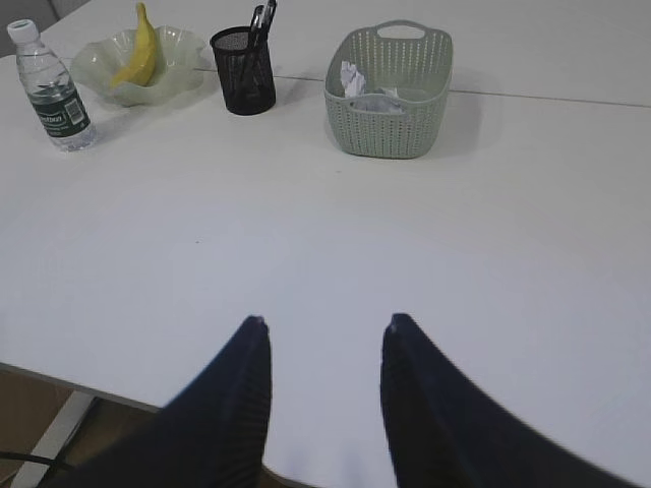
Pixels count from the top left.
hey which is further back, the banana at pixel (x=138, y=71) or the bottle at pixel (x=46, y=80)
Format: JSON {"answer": "banana"}
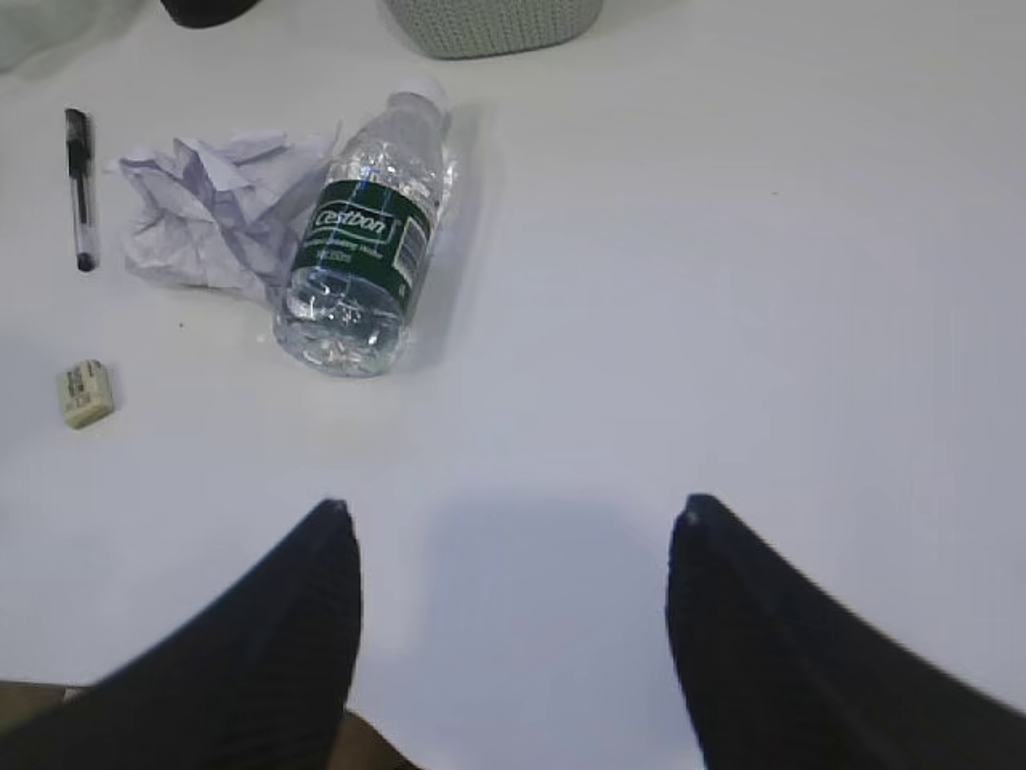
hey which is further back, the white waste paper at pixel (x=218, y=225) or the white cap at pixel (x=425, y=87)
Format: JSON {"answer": "white cap"}
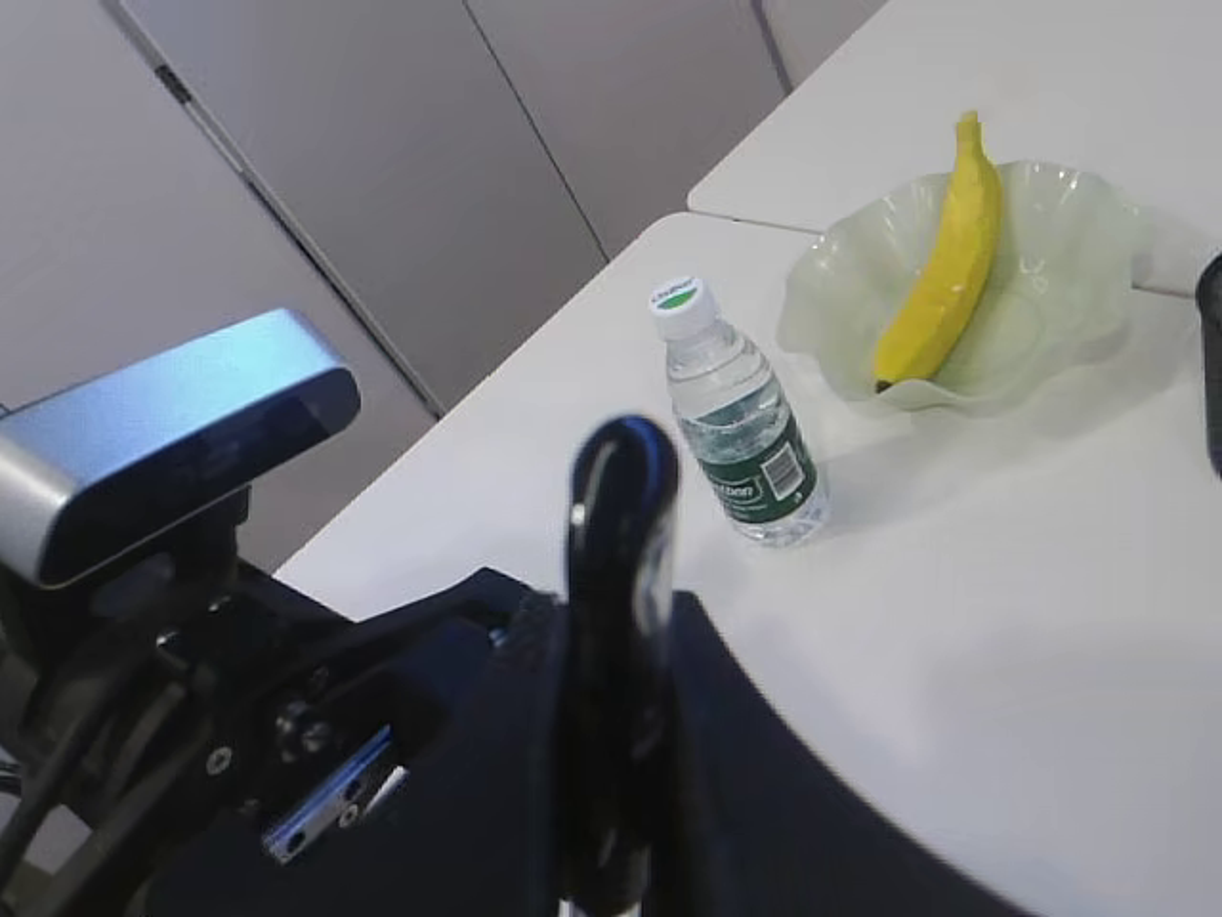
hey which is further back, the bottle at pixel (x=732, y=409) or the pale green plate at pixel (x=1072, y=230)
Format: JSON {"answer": "pale green plate"}
